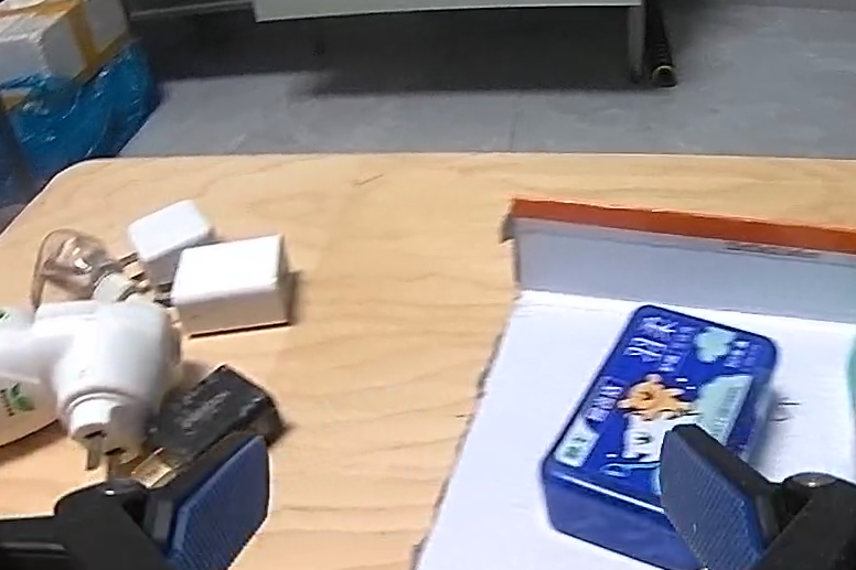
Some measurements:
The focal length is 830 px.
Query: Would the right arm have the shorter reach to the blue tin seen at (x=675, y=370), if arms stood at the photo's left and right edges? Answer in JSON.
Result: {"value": "yes"}
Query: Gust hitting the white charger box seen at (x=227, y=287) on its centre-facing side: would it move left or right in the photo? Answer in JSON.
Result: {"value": "left"}
